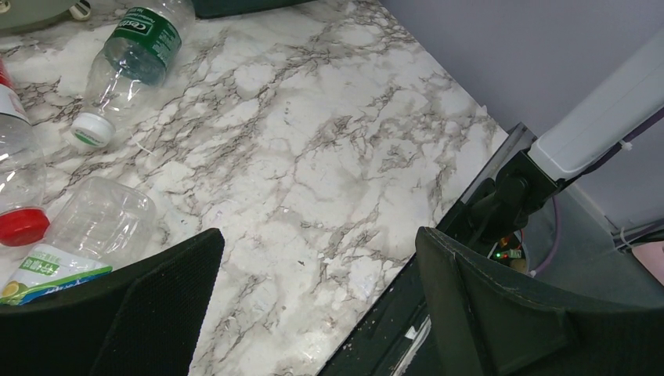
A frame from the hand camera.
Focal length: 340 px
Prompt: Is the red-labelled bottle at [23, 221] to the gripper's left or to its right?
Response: left

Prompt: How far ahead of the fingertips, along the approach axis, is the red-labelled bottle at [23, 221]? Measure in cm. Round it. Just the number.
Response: 7

